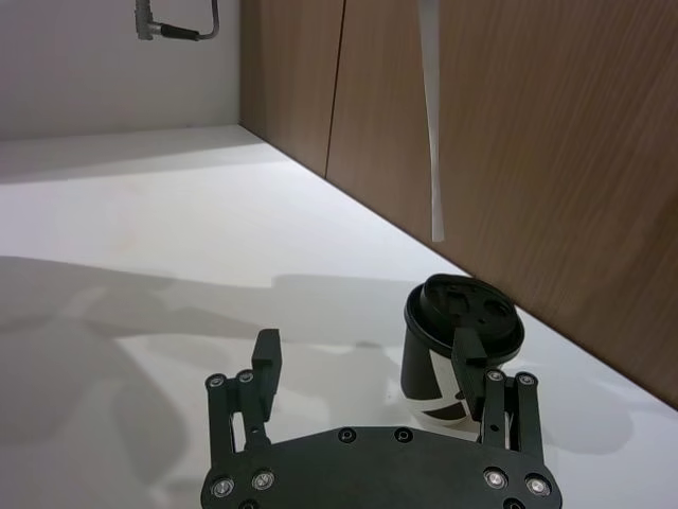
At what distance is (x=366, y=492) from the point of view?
103mm

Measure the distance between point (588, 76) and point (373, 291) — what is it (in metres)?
0.300

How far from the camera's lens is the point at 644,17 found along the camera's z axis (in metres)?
0.331

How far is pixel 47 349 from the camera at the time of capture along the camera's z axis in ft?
1.176

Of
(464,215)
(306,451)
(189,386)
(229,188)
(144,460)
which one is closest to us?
(306,451)

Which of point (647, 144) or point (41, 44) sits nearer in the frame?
point (647, 144)

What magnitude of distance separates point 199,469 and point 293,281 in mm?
230

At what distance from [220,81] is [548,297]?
759mm

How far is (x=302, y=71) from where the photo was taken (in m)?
0.721

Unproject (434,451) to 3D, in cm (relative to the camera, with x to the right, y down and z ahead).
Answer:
(2.6, 5.4, 11.4)

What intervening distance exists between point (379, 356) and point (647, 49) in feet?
1.131

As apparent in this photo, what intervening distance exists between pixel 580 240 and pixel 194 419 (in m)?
0.396

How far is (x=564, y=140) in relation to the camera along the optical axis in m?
0.406

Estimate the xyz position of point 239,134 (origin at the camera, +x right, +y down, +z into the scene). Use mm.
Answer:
(-207, -247, 855)

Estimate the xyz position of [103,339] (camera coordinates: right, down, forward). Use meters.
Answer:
(-0.215, 0.077, 0.374)

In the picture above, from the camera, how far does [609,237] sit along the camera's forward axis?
1.298ft

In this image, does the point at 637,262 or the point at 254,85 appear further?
the point at 254,85

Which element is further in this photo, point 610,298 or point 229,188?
point 229,188

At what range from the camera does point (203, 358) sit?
1.217 feet

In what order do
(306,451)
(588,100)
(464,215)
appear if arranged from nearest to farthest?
1. (306,451)
2. (588,100)
3. (464,215)

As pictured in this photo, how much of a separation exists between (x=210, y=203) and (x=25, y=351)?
1.007ft

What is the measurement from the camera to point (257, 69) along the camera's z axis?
836 mm

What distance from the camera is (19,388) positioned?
32.5 centimetres
